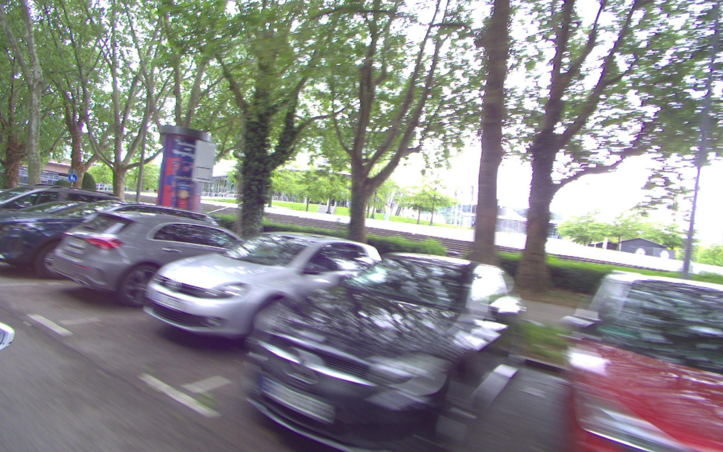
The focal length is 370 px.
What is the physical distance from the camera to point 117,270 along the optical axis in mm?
5434

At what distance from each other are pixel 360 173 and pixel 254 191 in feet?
21.3

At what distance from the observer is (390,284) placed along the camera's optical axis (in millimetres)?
4842

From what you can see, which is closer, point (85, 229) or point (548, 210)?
point (85, 229)

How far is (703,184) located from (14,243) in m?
16.5

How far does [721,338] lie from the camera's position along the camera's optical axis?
3802 millimetres

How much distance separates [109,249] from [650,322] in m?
6.72

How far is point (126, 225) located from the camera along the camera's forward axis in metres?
5.70

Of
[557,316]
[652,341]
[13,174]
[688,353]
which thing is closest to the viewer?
[652,341]

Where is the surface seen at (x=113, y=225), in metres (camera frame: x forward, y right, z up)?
(5.67, -3.81, 0.15)

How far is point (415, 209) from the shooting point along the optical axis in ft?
183

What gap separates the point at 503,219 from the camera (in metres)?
6.57

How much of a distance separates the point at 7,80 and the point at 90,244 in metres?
51.6

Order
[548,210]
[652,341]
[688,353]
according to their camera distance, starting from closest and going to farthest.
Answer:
[652,341] < [688,353] < [548,210]

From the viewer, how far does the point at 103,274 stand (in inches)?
209

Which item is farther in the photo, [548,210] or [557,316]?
[548,210]

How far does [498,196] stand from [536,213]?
7.07 m

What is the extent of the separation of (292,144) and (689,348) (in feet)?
65.7

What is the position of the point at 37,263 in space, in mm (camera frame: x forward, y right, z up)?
(6573, -5764, -463)

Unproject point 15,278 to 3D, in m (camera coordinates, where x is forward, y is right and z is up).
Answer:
(6.49, -6.08, -0.72)

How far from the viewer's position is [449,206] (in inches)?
1819

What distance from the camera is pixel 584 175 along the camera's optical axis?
12.6 meters

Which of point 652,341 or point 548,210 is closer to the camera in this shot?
point 652,341
